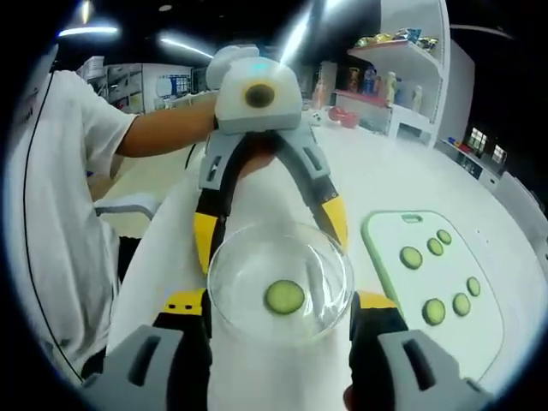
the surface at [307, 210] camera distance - 23.7 centimeters
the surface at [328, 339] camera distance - 11.0 centimeters
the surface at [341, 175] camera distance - 32.1 centimeters
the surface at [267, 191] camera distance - 26.7 centimeters
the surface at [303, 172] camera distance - 16.1 centimeters
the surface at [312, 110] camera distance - 108.7 centimeters
